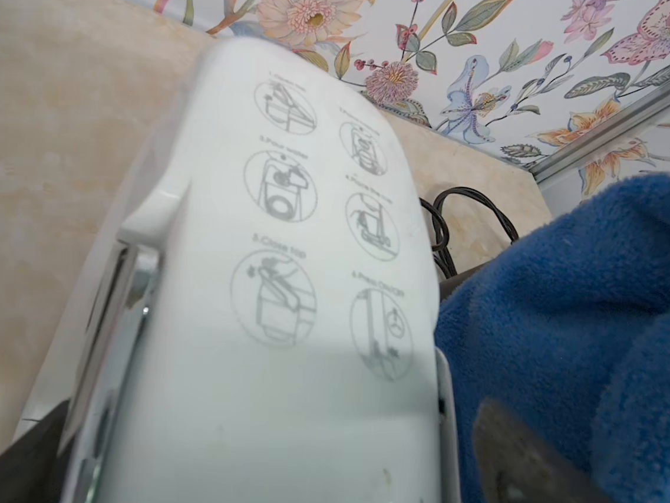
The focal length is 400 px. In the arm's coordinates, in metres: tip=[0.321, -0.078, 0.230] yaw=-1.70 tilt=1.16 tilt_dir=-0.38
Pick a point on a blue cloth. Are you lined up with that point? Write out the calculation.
Blue cloth: pixel (654, 328)
Where the gripper would land if lowered straight down: (282, 424)
Gap right in the image ~ 0.078 m
Gap up in the image ~ 0.019 m
Image right, in the arm's axes = (cos(yaw), sin(yaw)) = (cos(-1.70), sin(-1.70)) = (-0.129, -0.992)
Image up, in the arm's axes = (-sin(yaw), cos(yaw)) = (0.992, -0.129)
Move = gap right * image right + gap up * image up = 0.078 * (-0.129, -0.992) + 0.019 * (0.992, -0.129) = (0.009, -0.080) m
New position = tip + move = (0.321, -0.078) + (0.009, -0.080) = (0.330, -0.158) m
Length of the move = sqrt(0.009**2 + (-0.080)**2) = 0.081 m
Lined up (within 0.02 m)? 0.081 >= 0.02, so no
